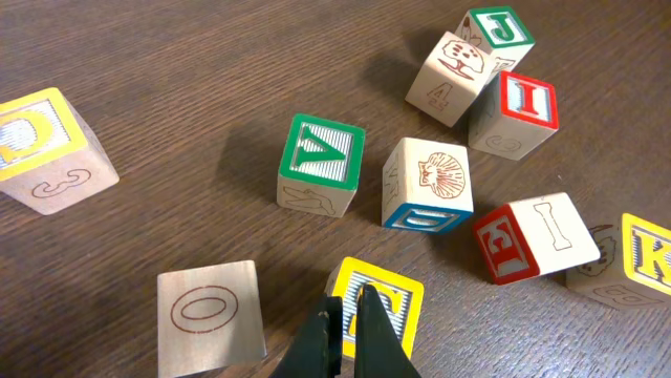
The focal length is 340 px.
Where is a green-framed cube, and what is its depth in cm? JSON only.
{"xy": [319, 163], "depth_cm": 13.3}
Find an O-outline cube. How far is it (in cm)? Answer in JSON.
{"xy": [208, 313], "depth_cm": 10.4}
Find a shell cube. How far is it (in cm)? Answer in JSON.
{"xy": [427, 184], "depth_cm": 13.6}
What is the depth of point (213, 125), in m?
0.167
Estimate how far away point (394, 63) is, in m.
0.204
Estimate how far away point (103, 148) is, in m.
0.150
